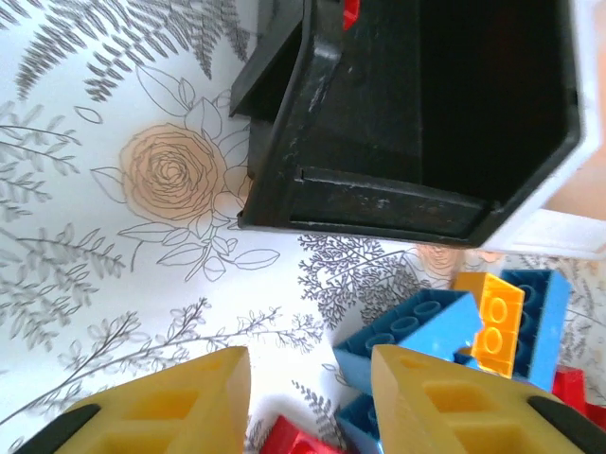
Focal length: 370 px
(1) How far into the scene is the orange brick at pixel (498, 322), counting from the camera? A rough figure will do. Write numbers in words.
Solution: Nineteen centimetres
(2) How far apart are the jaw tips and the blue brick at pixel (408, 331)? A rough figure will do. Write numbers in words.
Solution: Eight centimetres
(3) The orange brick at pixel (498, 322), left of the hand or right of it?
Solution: Right
